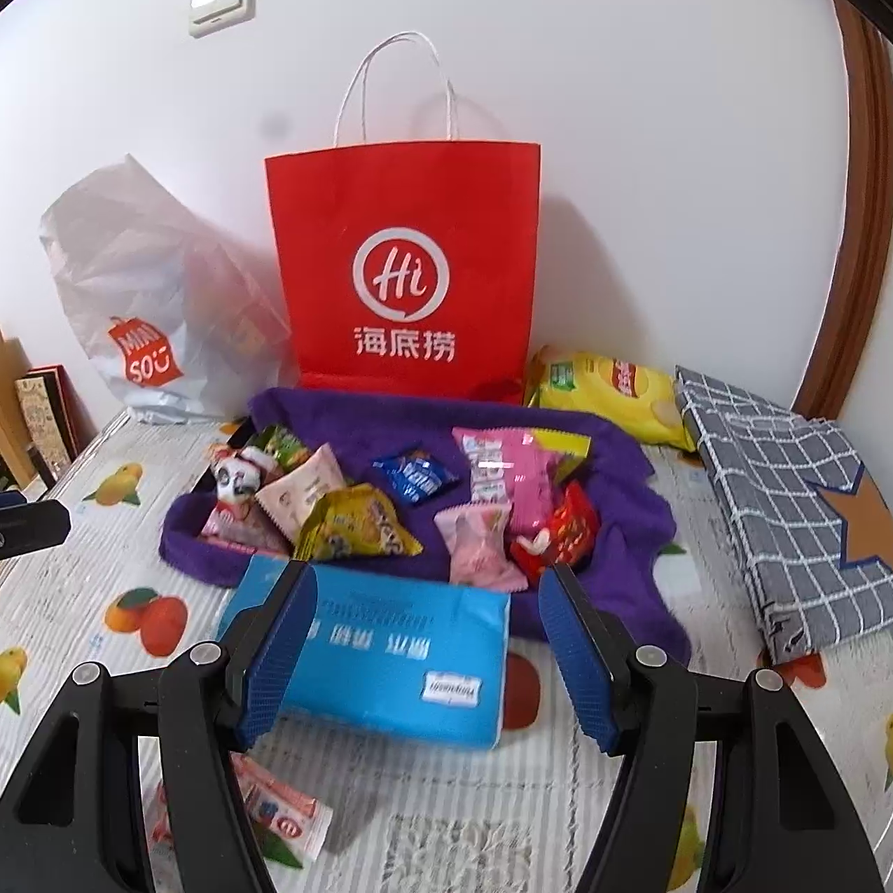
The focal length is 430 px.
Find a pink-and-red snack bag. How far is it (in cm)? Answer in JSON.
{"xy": [273, 806], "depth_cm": 15.5}
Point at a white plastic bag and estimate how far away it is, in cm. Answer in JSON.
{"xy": [147, 312], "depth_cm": 33.3}
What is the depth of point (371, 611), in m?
0.212
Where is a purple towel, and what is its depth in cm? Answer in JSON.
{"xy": [630, 529], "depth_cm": 27.8}
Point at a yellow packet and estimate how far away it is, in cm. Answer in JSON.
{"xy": [357, 526], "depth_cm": 28.4}
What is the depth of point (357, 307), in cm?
36.9
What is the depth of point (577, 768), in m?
0.189
